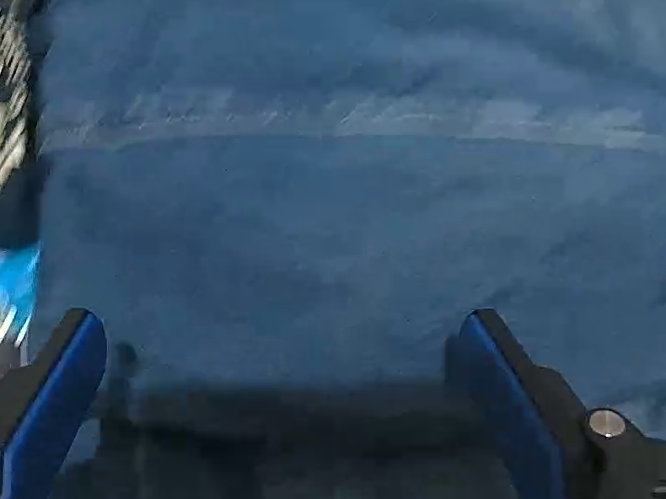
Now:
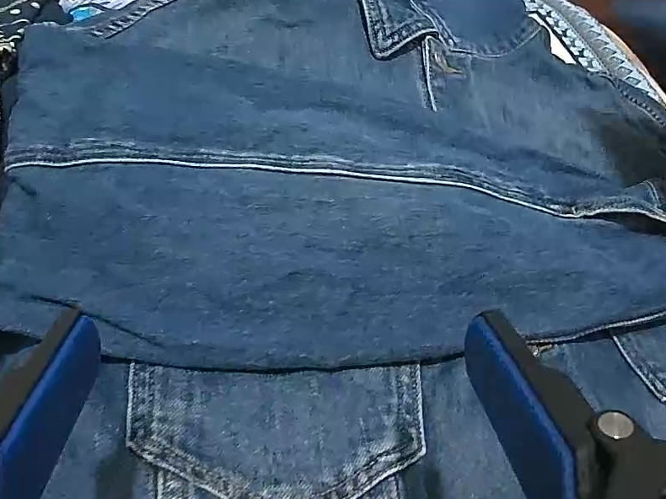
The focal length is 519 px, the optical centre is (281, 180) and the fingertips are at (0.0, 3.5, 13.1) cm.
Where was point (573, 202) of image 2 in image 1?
out of view
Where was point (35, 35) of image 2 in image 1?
out of view
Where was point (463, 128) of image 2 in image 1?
[640, 64]
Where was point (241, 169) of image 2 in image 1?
[385, 133]
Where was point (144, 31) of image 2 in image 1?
out of view
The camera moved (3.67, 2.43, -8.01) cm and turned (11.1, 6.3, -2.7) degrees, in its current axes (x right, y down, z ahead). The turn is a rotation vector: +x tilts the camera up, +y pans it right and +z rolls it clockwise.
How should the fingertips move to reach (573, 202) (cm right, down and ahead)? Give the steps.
In image 1: out of view, so can't triangulate
Depth ≈ 27.0 cm
Right of the camera ≈ 17.1 cm
Down from the camera ≈ 1.3 cm
Offset = (right, down, depth) - fingertips = (17.1, 1.3, 27.0) - (0.0, 3.5, 13.1) = (17.1, -2.2, 13.9) cm
Between the fingers? no
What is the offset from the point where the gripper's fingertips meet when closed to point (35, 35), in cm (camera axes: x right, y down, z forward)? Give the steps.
In image 1: out of view, so can't triangulate
Depth ≈ 28.7 cm
Right of the camera ≈ -15.3 cm
Down from the camera ≈ -8.9 cm
Offset = (right, down, depth) - fingertips = (-15.3, -8.9, 28.7) - (0.0, 3.5, 13.1) = (-15.3, -12.4, 15.6) cm
Between the fingers? no
